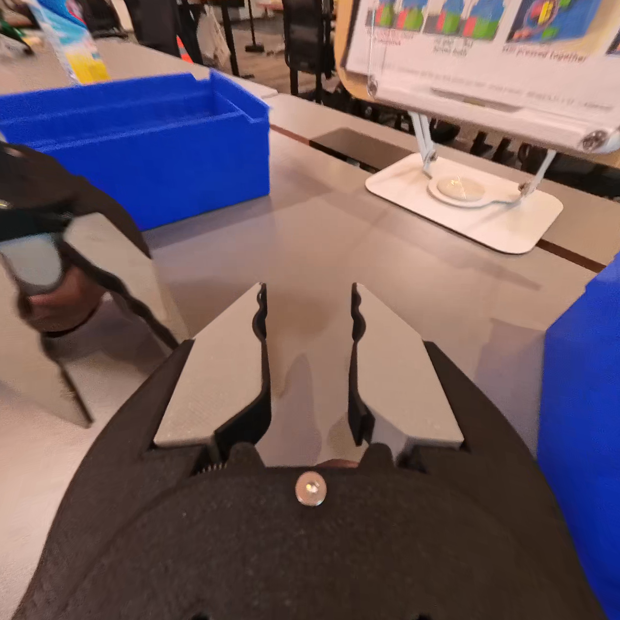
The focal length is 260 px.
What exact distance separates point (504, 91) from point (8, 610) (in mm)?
452

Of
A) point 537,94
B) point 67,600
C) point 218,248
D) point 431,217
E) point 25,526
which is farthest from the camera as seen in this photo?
point 431,217

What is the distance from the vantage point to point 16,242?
14.0 cm

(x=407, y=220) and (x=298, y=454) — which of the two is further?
(x=407, y=220)

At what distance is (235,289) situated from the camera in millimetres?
259

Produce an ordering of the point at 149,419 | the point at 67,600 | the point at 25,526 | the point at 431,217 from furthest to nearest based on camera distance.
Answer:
the point at 431,217, the point at 25,526, the point at 149,419, the point at 67,600

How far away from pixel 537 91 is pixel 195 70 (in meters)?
1.019

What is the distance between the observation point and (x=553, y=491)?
0.140 meters

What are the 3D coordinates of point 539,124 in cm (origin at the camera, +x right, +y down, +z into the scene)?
(17.0, -13.7, 19.2)

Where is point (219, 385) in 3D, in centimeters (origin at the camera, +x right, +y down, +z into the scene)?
(-2.6, 2.2, 7.5)

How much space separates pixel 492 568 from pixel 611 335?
173 mm

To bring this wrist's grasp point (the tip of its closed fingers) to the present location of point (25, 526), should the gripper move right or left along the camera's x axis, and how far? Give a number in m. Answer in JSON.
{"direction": "left", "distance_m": 0.162}

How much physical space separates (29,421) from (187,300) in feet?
0.447

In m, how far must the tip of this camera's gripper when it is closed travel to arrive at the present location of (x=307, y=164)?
0.354

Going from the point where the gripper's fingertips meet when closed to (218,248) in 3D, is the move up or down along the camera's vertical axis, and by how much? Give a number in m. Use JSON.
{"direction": "up", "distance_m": 0.056}

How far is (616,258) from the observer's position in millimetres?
169

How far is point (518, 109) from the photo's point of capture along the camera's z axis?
208 mm

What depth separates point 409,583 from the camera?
39 millimetres

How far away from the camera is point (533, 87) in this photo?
0.198 m

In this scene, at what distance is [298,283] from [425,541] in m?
0.233

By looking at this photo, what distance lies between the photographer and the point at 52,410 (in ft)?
0.352

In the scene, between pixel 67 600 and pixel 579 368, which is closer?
pixel 67 600

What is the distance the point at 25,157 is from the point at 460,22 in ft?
1.064

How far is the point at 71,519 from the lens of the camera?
0.159 feet

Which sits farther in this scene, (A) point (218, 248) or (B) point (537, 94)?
(A) point (218, 248)

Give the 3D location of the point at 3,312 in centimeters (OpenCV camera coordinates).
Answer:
(-12.9, 0.1, 10.9)

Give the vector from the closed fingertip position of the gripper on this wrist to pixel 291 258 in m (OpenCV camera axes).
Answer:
(-0.021, -0.043, 0.135)
